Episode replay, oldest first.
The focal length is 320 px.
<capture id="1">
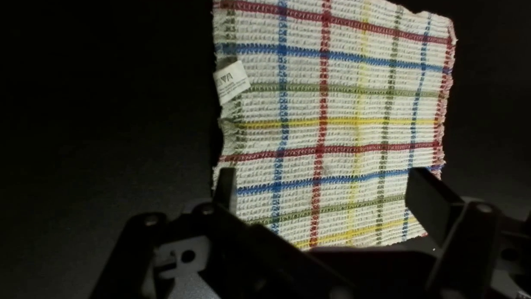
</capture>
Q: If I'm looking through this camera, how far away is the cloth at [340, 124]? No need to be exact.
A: 29 cm or so.
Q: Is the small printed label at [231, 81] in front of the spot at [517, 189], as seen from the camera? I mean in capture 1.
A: Yes
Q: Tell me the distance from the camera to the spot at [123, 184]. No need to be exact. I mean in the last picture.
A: The depth is 21 cm.
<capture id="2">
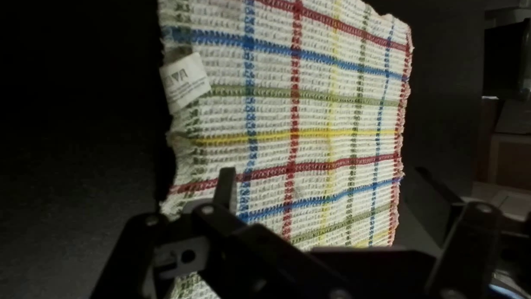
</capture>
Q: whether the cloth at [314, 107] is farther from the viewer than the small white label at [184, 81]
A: Yes
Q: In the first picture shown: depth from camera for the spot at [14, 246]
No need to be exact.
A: The spot at [14, 246] sits about 19 cm away.
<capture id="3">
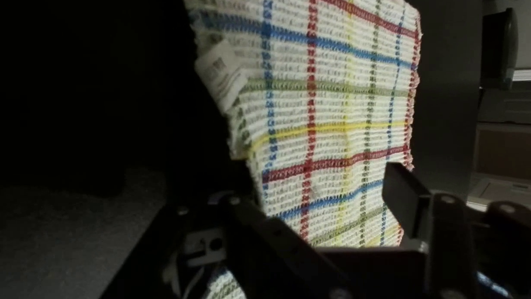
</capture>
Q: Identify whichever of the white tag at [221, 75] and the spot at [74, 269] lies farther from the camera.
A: The white tag at [221, 75] is further.
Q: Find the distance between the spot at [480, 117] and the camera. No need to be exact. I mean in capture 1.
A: I'd estimate 40 cm.
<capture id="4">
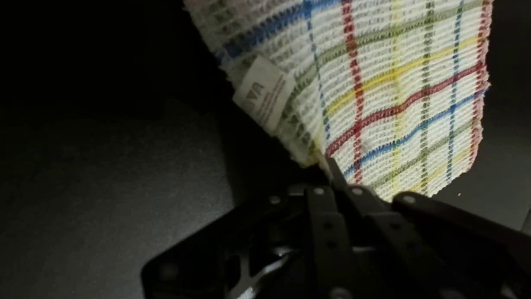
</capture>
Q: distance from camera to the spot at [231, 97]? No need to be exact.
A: 16 cm, roughly.
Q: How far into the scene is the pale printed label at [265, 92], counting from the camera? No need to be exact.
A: Around 15 cm.
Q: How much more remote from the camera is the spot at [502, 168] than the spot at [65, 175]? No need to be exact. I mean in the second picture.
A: Around 254 cm, I think.
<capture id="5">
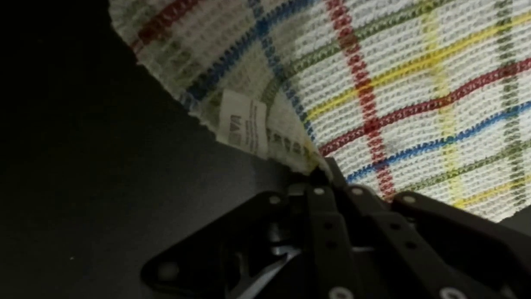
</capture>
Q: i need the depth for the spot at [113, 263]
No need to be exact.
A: The depth is 23 cm.
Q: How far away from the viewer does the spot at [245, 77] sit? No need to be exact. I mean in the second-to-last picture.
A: That's 15 cm.
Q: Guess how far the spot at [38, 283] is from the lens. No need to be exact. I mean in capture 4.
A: That's 14 cm.
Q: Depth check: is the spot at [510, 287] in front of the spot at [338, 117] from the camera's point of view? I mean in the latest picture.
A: Yes
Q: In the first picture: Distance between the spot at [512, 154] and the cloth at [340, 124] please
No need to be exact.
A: The distance is about 33 cm.
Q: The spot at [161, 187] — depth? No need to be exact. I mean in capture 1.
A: Somewhere near 22 cm.
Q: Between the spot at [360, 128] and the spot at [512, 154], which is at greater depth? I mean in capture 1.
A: My answer is the spot at [512, 154].
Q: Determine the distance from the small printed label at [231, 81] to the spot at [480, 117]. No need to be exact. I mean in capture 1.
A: Estimated: 34 cm.
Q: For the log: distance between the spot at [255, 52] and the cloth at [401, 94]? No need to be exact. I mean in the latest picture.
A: About 8 cm.
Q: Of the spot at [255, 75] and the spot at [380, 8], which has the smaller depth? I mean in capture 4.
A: The nearer one is the spot at [255, 75].
